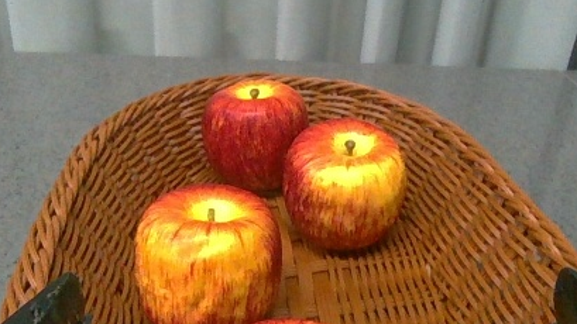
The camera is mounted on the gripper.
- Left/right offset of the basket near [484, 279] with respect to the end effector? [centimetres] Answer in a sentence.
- The side-to-side move that centers the gripper on the basket near [484, 279] is 10.5 cm to the right.
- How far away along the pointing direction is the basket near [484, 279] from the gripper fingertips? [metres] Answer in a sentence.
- The basket near [484, 279] lies ahead of the gripper tips, along the gripper axis, by 0.136 m.
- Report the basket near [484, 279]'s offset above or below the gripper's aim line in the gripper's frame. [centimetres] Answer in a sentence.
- For the arm to point straight at the basket near [484, 279], its up/down shift in the gripper's frame is 12.3 cm down.
